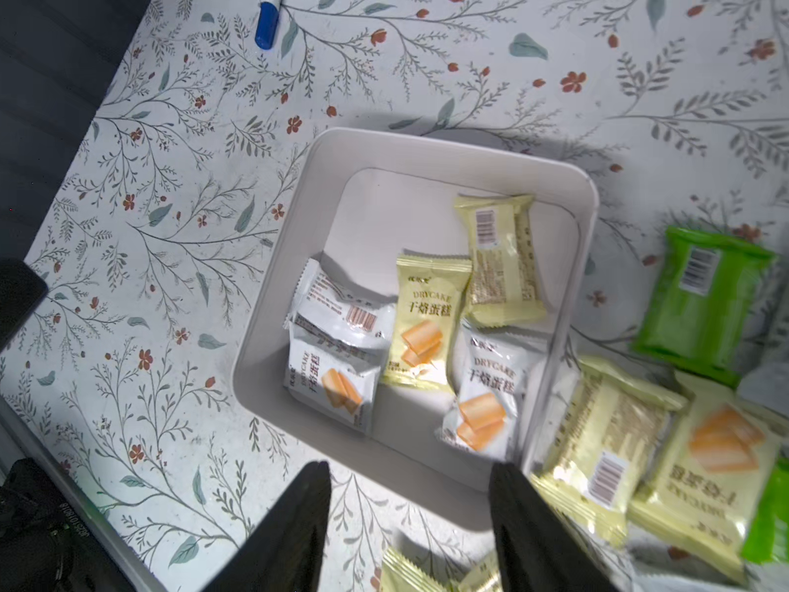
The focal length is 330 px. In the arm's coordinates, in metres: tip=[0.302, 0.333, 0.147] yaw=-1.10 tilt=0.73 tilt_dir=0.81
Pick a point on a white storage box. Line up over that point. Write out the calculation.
White storage box: pixel (271, 327)
Going straight down, the gripper lands at: (469, 421)
Error right in the image ≈ -0.140 m
Error up in the image ≈ 0.056 m
Image right, in the arm's axes = (cos(yaw), sin(yaw)) = (cos(-1.10), sin(-1.10)) = (0.454, -0.891)
Image up, in the arm's axes = (-sin(yaw), cos(yaw)) = (0.891, 0.454)
Move = error right × image right + error up × image up = -0.140 × (0.454, -0.891) + 0.056 × (0.891, 0.454) = (-0.014, 0.150) m
New position = tip + move = (0.302, 0.333) + (-0.014, 0.150) = (0.288, 0.483) m
Length of the move = √((-0.014)² + 0.150²) = 0.151 m
Lined up before moving (within 0.02 m)? 0.151 ≥ 0.02, so no
